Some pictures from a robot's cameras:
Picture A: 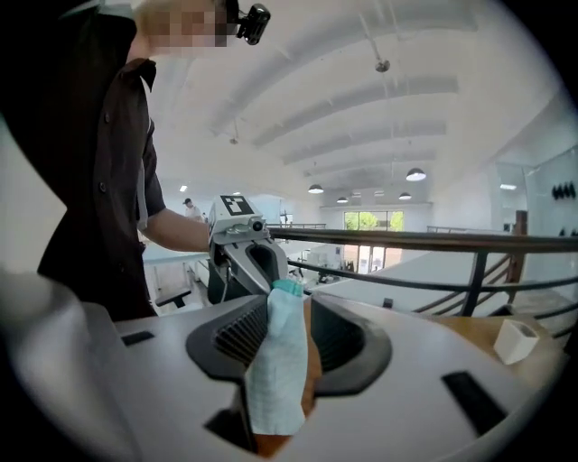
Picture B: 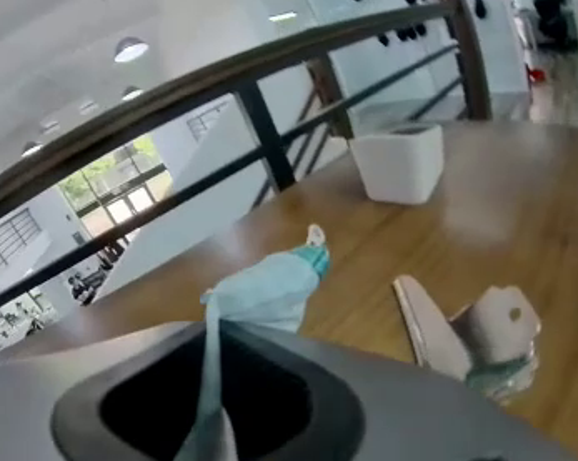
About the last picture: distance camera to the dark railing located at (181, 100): 0.45 m
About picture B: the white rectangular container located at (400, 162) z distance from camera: 0.29 m
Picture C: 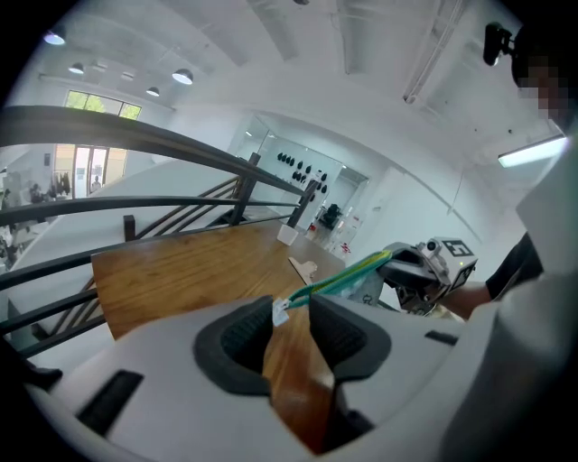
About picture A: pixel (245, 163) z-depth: 4.56 m
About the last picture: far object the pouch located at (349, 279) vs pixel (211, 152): pixel (211, 152)
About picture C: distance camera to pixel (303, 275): 0.51 m
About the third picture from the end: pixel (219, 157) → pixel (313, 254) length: 6.87 m
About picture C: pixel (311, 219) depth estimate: 4.22 m
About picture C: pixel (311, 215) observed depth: 4.21 m
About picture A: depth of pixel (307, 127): 3.30 m
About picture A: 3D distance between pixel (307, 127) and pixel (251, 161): 2.37 m
